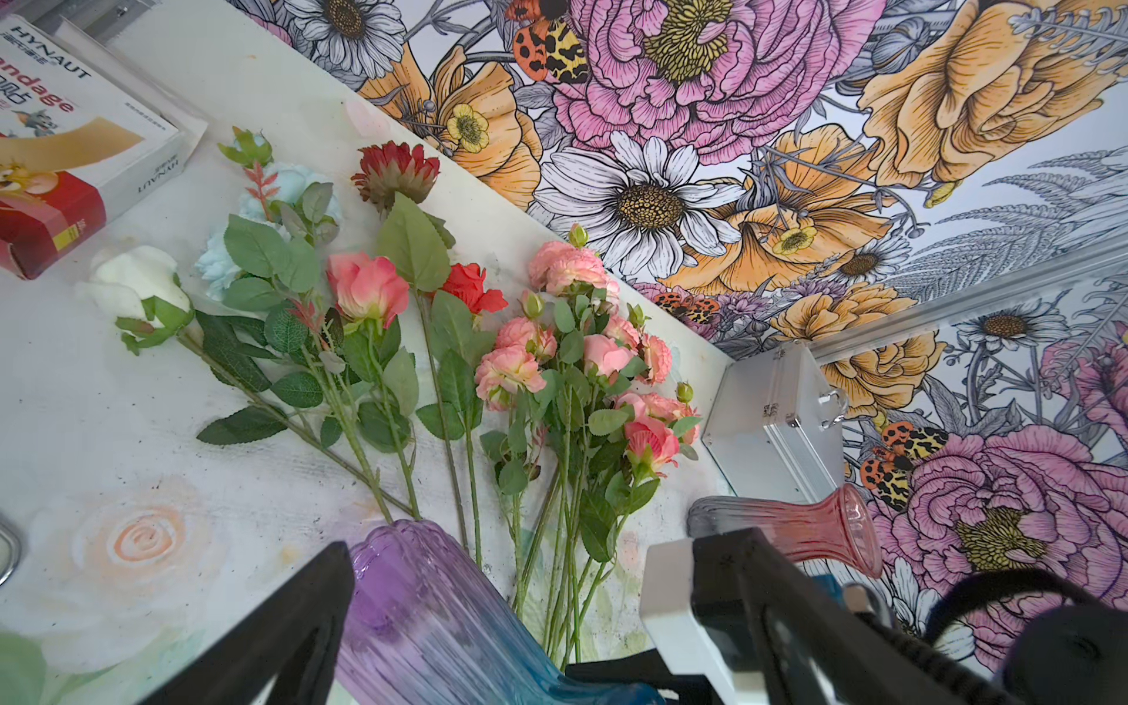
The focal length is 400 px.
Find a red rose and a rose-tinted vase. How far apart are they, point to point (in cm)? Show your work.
Red rose: at (464, 285), depth ≈ 42.5 cm
Rose-tinted vase: at (828, 530), depth ≈ 46.7 cm
Gap across the image ≈ 49.8 cm
Depth gap = 46.7 - 42.5 = 4.2 cm
Straight-line distance = √(gap across the image² + depth gap²) = √(49.8² + 4.2²) = 50.0 cm
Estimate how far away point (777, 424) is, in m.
0.62
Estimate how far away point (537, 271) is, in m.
0.54
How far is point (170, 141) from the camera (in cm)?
29.1
